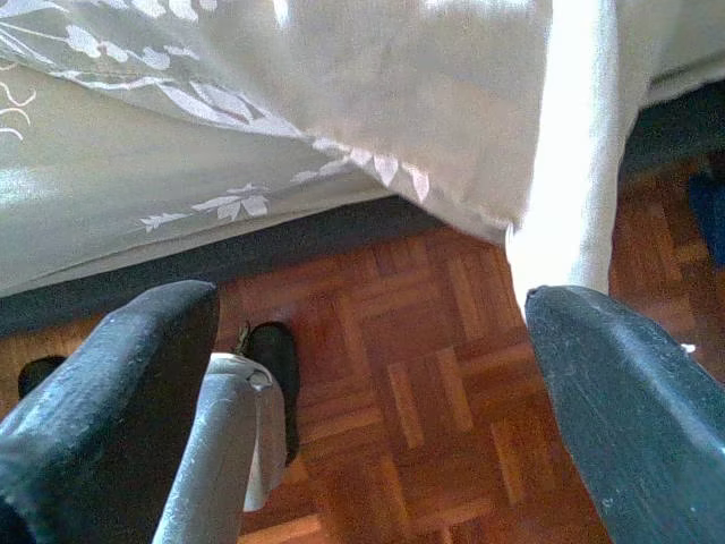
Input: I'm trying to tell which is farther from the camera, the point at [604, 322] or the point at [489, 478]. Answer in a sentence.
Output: Seen from the camera, of the point at [604, 322] and the point at [489, 478] the further one is the point at [489, 478].
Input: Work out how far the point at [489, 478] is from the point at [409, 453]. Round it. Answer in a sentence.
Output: Going straight from the point at [489, 478] to the point at [409, 453] covers 5 in.
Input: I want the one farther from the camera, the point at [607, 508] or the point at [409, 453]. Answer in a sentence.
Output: From the camera's viewpoint, the farther of the point at [607, 508] and the point at [409, 453] is the point at [409, 453].
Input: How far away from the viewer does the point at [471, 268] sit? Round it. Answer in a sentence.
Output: The range from the camera to the point at [471, 268] is 26 in.
